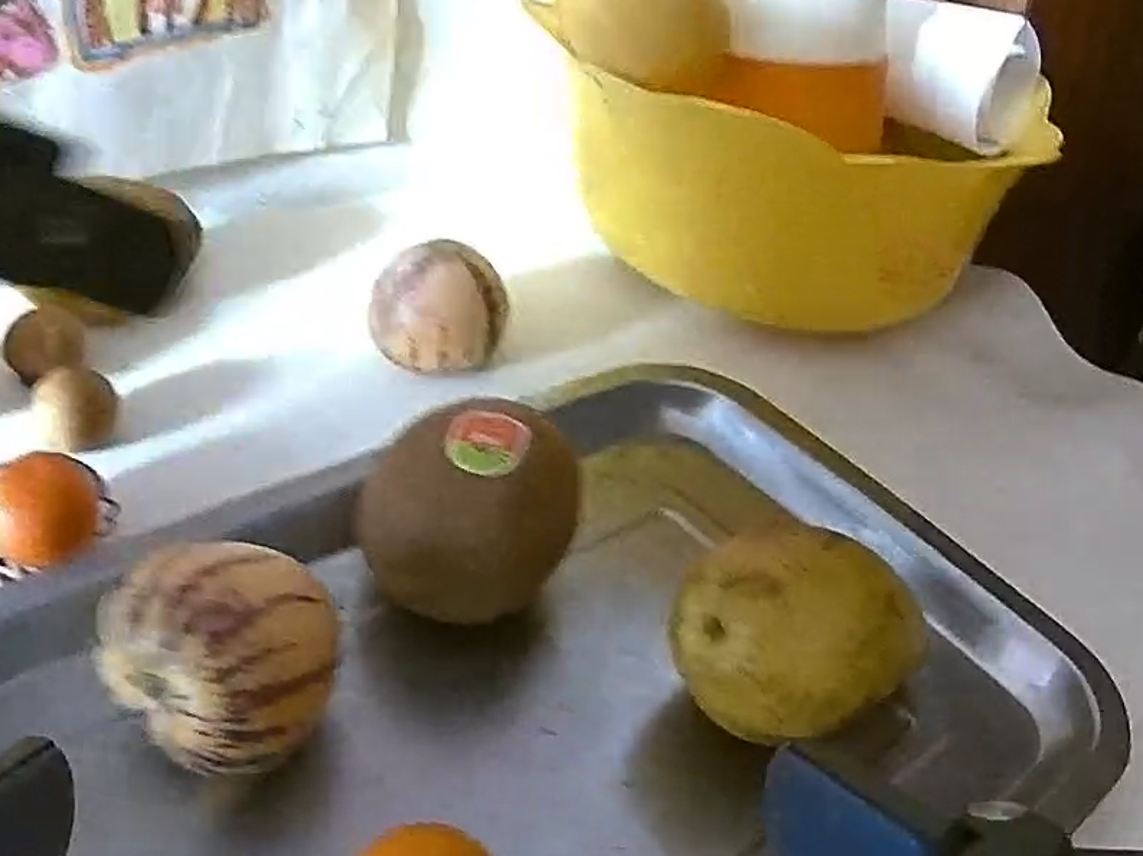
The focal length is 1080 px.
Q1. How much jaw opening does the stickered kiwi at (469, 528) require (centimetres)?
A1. 5.6 centimetres.

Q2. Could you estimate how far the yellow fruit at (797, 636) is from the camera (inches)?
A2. 8.8 inches.

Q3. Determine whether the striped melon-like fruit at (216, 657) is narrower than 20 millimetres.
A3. No.

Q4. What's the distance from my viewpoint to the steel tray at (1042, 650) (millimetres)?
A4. 259 millimetres.

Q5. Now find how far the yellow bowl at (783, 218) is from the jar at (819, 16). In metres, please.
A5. 0.076 metres.

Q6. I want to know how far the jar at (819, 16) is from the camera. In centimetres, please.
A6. 33.0 centimetres.

